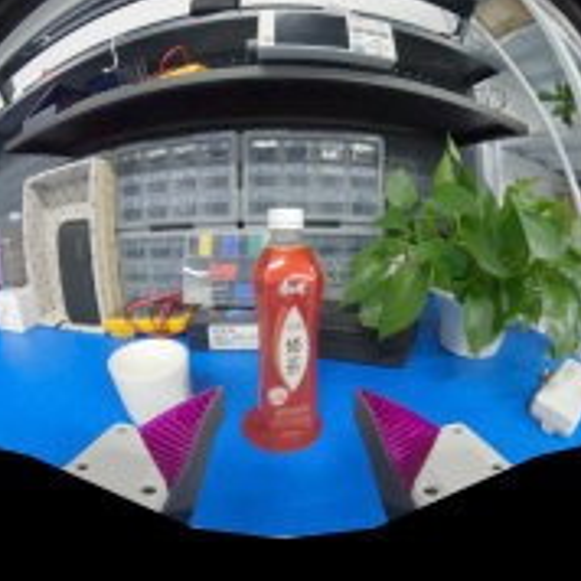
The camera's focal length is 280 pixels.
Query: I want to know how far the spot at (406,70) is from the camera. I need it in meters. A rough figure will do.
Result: That's 0.56 m.
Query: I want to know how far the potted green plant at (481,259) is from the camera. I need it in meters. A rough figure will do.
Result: That's 0.23 m.
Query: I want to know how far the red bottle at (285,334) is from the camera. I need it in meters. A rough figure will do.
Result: That's 0.23 m.
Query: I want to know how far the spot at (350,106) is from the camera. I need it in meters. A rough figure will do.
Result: That's 0.47 m.
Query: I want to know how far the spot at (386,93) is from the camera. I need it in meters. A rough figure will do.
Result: That's 0.37 m.
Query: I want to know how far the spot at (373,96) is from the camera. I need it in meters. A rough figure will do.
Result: That's 0.40 m.
